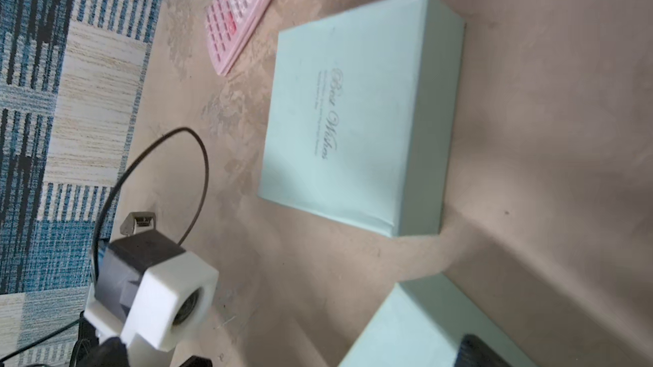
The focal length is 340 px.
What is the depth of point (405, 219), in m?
0.13
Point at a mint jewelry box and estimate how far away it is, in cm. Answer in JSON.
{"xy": [367, 66], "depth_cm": 14.7}
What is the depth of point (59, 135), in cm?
54.9
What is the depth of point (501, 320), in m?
0.13
